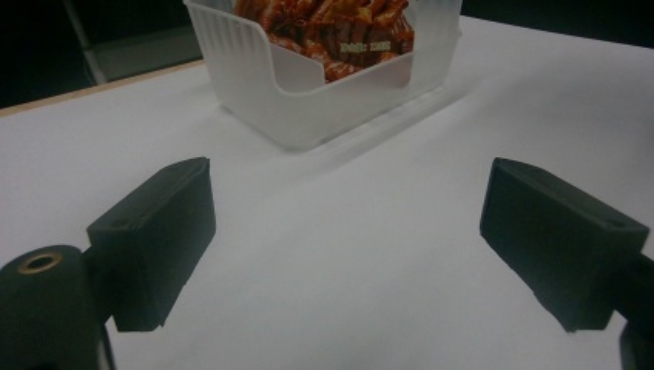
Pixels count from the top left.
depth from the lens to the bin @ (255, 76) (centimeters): 24.4
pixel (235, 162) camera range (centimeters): 25.5
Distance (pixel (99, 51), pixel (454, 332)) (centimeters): 185.7
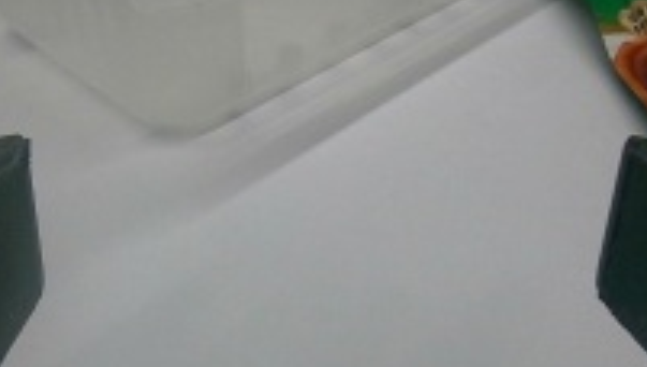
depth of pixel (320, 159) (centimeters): 23.9
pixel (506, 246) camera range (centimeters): 20.9
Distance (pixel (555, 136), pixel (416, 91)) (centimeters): 5.4
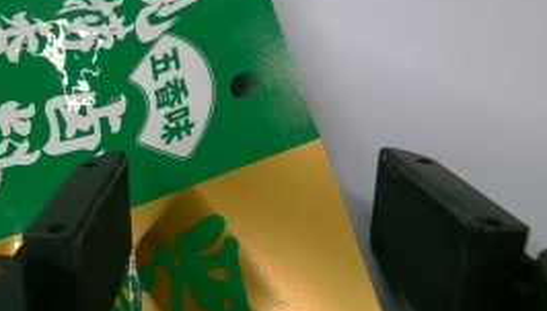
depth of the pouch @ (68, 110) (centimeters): 12.0
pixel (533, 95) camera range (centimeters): 13.3
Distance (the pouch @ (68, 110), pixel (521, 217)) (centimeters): 12.1
